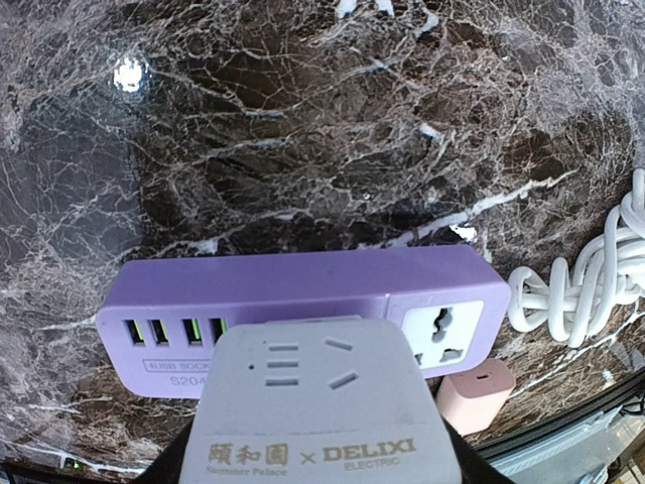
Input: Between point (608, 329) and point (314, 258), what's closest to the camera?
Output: point (314, 258)
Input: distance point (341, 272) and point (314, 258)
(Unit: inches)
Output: about 0.5 inches
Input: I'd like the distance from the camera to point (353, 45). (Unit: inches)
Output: about 4.0 inches
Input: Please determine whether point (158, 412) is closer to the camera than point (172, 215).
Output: nope
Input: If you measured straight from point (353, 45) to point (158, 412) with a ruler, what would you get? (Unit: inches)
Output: about 8.2 inches
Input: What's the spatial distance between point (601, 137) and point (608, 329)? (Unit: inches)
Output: about 6.9 inches
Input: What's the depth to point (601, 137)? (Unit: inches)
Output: about 5.0 inches
